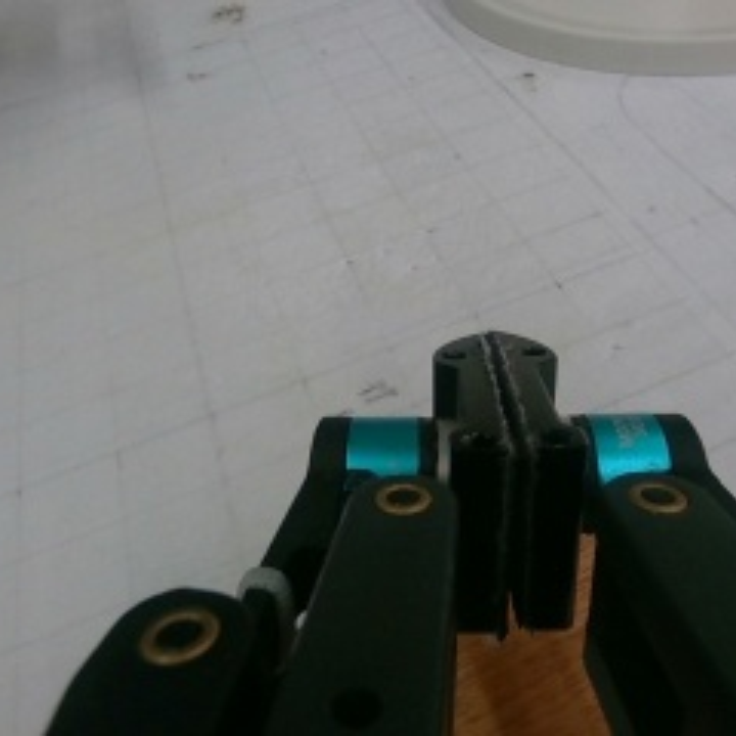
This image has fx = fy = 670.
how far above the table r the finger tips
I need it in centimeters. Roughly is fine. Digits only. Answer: 4
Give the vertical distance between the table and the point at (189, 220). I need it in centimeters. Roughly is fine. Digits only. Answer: 0
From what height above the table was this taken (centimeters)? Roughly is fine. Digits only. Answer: 13
